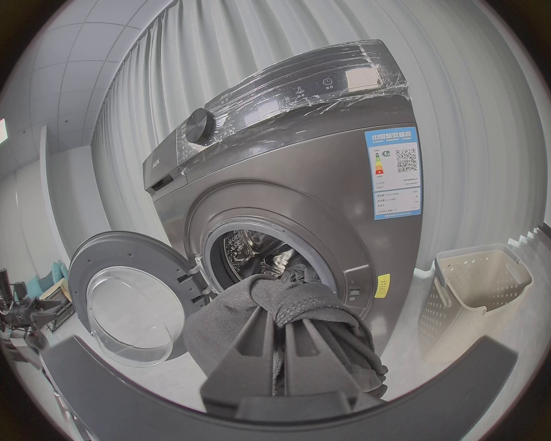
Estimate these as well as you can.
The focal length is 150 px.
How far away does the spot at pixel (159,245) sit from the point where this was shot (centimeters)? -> About 32.6cm.
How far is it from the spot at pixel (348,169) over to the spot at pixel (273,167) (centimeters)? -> Roughly 10.0cm in a straight line.
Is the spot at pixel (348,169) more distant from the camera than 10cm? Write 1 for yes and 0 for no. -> 1
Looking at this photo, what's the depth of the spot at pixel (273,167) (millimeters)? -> 203mm or so.
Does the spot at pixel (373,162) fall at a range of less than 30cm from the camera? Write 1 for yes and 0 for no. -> 1
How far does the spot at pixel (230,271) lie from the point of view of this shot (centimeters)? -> Roughly 44.8cm.
